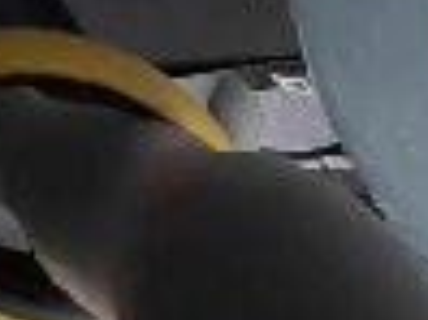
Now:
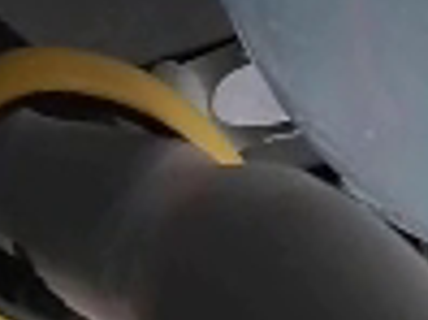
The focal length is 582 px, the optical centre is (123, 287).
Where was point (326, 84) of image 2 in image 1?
[384, 102]
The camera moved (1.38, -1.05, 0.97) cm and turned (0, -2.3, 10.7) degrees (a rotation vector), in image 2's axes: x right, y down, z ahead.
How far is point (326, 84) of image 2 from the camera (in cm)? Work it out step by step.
In image 1: (384, 102)
Lens distortion: too large to triangulate
Estimated depth ≈ 10.1 cm
